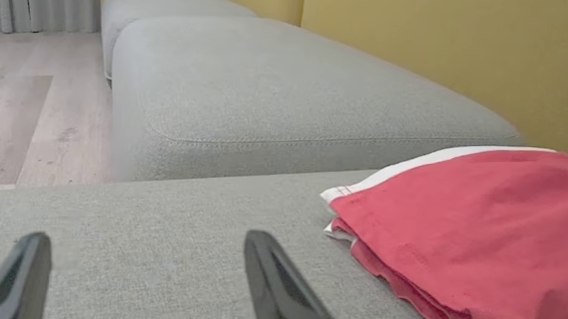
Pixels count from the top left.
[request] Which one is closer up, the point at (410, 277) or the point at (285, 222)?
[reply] The point at (410, 277)
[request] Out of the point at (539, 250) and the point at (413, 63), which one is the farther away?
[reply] The point at (413, 63)
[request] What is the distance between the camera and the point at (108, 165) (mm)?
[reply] 1293 mm
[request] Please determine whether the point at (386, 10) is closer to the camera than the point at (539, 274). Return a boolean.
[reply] False
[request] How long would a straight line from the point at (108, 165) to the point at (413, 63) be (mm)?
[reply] 776 mm
